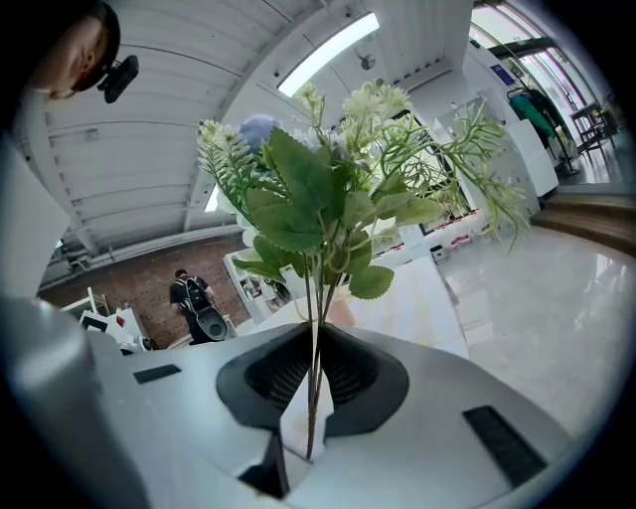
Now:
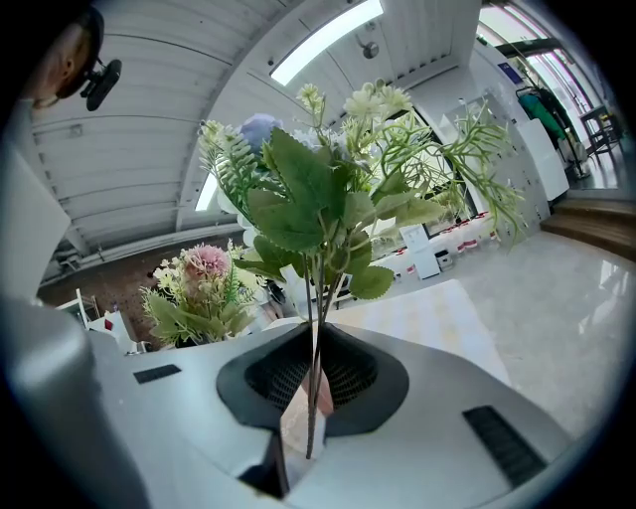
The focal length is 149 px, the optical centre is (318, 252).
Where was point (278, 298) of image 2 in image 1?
[283, 295]
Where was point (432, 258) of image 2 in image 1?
[428, 253]
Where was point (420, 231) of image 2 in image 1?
[415, 227]
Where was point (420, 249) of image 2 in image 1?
[416, 244]
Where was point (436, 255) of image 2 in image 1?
[431, 250]
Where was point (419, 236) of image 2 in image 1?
[414, 232]
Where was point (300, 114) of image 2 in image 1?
[302, 117]
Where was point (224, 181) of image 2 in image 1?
moved
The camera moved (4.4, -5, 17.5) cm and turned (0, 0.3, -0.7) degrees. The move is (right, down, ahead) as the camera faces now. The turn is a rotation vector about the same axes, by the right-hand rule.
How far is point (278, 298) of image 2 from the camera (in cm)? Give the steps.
In image 1: (283, 295)
Lens distortion: small
Without the rotation = (283, 295) rotated by (0, -0.3, 0.7) degrees = (282, 295)
Disparity in x = 282 − 278 = 4 px, too small to triangulate
Depth by eye ≈ 261.9 cm
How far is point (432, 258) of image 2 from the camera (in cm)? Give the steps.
In image 1: (428, 253)
Lens distortion: too large to triangulate
Depth by eye ≈ 170.2 cm
